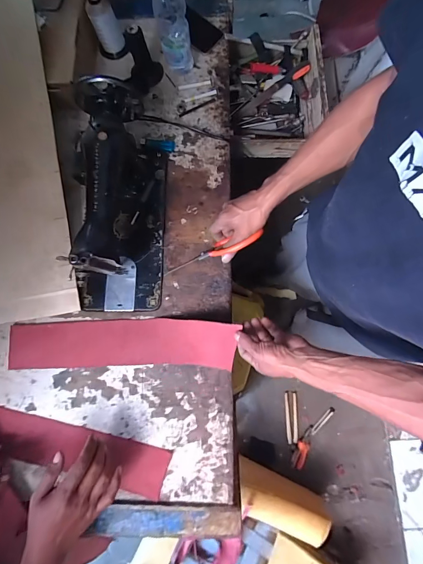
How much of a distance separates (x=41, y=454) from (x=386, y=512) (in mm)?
1273

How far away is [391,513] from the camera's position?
1.31 m

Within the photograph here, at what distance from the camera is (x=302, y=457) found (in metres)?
1.32

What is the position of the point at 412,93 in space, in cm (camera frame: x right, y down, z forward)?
(15.6, -14.8, 21.3)

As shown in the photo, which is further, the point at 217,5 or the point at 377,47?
the point at 377,47

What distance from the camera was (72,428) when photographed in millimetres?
694

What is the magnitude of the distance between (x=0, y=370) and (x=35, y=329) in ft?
0.34

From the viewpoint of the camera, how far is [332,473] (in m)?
1.33

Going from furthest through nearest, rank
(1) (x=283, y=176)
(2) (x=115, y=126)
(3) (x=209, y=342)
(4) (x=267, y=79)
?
(4) (x=267, y=79)
(3) (x=209, y=342)
(2) (x=115, y=126)
(1) (x=283, y=176)

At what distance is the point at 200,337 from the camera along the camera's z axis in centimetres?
63.7

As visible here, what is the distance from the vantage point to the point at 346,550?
4.284 feet

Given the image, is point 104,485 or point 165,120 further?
point 165,120

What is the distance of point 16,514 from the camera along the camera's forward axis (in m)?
0.67

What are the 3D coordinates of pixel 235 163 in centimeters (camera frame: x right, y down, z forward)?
(6.8, -34.7, 83.0)

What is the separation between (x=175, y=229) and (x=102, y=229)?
0.612 ft

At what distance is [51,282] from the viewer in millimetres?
676

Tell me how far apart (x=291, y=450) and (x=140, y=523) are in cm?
82.1

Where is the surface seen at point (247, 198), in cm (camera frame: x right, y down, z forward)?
(6.2, -14.9, 50.8)

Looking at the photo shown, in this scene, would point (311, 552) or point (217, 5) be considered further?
point (311, 552)

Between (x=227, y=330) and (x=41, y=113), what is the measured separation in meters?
0.58

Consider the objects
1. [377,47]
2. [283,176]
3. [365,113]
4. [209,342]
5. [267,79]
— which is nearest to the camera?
[365,113]

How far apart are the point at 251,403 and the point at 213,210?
0.95m

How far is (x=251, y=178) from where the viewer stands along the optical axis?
855mm
